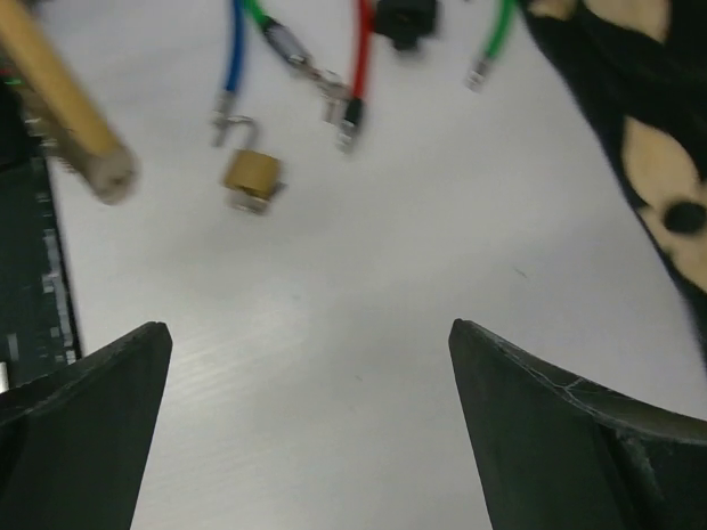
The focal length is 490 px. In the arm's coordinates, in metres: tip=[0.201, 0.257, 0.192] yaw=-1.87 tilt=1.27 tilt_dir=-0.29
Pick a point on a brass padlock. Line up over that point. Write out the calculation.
Brass padlock: pixel (251, 181)
Where the gripper would land: (320, 406)
Gap right in the picture ~ -0.050 m
Gap up in the picture ~ 0.160 m
Picture right, in the arm's axes = (cos(yaw), sin(yaw)) = (cos(-1.87), sin(-1.87)) = (-0.295, -0.956)
Picture up, in the arm's axes = (-sin(yaw), cos(yaw)) = (0.956, -0.295)
Move = gap right * picture right + gap up * picture up = -0.050 * (-0.295, -0.956) + 0.160 * (0.956, -0.295) = (0.168, 0.001) m
Goal = tip + move = (0.201, 0.257) + (0.168, 0.001) = (0.369, 0.258) m
Distance to move = sqrt(0.168**2 + 0.001**2) = 0.168 m
Lined up already (within 0.02 m)? 0.168 >= 0.02, so no
